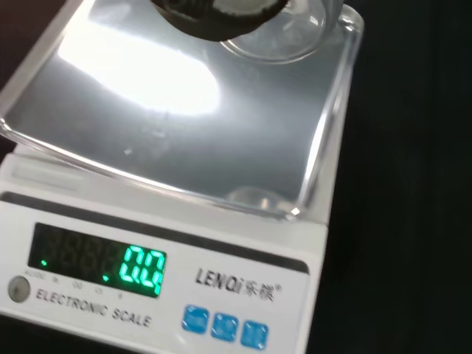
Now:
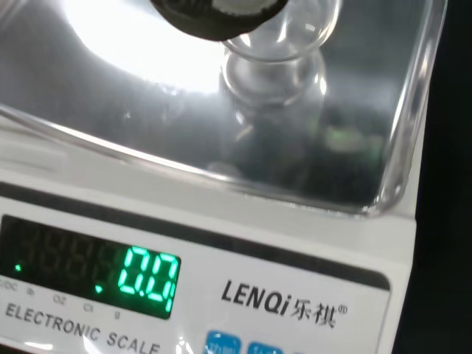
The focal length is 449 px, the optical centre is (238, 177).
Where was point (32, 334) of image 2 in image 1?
[56, 312]
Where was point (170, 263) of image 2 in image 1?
[158, 258]
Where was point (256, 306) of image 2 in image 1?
[219, 287]
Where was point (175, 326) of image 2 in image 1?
[162, 303]
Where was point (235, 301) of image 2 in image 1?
[205, 283]
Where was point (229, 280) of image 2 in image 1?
[200, 268]
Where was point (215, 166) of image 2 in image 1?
[190, 187]
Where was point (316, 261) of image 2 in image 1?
[261, 254]
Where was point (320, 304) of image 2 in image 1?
[263, 284]
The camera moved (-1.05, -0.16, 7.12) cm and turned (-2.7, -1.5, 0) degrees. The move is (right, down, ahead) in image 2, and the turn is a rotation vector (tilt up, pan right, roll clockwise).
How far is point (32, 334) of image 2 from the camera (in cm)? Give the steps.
Same point in image 1: (56, 312)
Lens distortion: small
Without the rotation = (56, 312) rotated by (2.7, 1.5, 0) degrees = (72, 288)
Parallax in y = 288 - 334 = -46 px
Pixels from centre = 288 - 177 = 111 px
Depth = (focal length * move down - pixels from centre * move ahead) / parallax = (449 * (-0.16) - 111 * 7.12) / (-46) = (-71.84 - 790.32) / (-46) = -862.16 / (-46) = 18.7 cm
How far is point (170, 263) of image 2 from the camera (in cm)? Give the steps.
Same point in image 1: (158, 258)
Lens distortion: small
Without the rotation = (158, 258) rotated by (2.7, 1.5, 0) degrees = (171, 236)
Parallax in y = 236 - 263 = -27 px
Pixels from centre = 236 - 177 = 59 px
Depth = (focal length * move down - pixels from centre * move ahead) / parallax = (449 * (-0.16) - 59 * 7.12) / (-27) = (-71.84 - 420.08) / (-27) = -491.92 / (-27) = 18.2 cm
